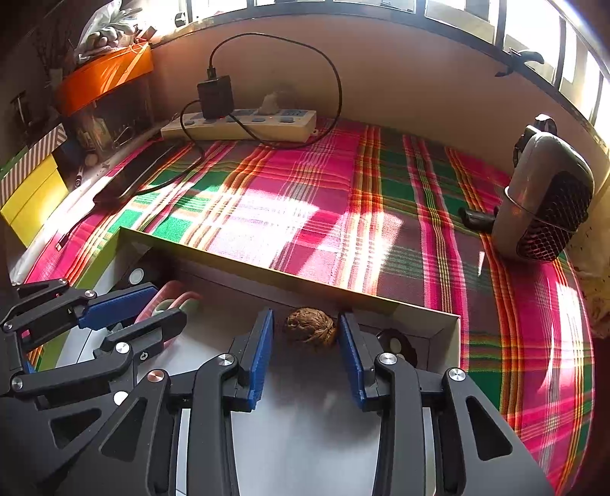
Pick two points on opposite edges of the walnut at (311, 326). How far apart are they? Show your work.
Actual size ≈ 1.7 cm
Endpoints: (307, 342), (316, 309)
Size in the image = √((316 − 307)² + (342 − 309)²) = 34 px
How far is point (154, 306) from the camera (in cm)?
12.4
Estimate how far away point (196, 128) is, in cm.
29.1
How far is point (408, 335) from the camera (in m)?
0.126
